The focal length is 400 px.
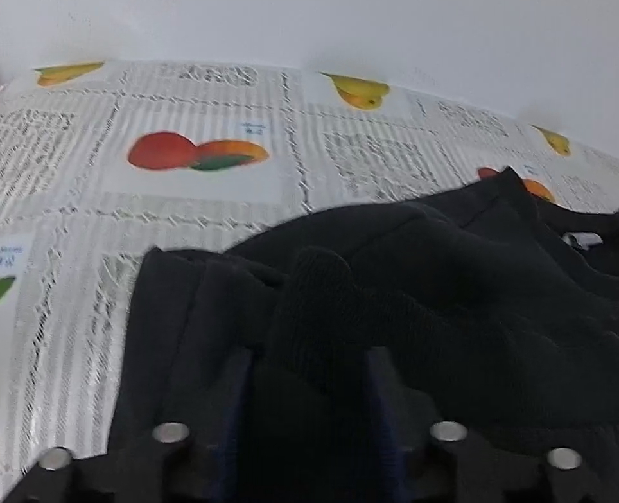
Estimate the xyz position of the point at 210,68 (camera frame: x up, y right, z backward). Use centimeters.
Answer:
(14.7, -7.9, -28.6)

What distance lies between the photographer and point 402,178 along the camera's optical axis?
241 millimetres

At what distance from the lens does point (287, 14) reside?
280mm

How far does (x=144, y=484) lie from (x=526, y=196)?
240 millimetres

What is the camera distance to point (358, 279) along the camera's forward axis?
156 millimetres

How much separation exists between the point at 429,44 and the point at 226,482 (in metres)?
0.362

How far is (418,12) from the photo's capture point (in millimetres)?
287

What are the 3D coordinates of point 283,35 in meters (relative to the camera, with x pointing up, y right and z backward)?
(0.180, -0.021, -0.294)

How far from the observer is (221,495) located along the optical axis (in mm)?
66

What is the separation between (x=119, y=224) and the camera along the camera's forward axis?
173 millimetres

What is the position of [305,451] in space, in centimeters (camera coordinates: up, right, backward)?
(-6.0, -0.1, -10.9)

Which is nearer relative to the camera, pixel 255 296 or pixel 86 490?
pixel 86 490

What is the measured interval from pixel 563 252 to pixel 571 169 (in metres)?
0.187

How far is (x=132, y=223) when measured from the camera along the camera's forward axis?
0.175 m

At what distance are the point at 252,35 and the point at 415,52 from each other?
0.147 meters

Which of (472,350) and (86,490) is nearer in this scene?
(86,490)

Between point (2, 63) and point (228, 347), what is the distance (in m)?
0.349

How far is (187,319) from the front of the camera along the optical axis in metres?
0.124

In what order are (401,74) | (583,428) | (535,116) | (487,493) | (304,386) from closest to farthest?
(487,493) < (304,386) < (583,428) < (401,74) < (535,116)

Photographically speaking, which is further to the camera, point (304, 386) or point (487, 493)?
point (304, 386)

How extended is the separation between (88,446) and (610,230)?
0.357 meters

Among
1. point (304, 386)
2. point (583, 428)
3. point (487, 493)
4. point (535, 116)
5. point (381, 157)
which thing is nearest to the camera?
point (487, 493)

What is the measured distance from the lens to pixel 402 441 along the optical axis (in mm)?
76
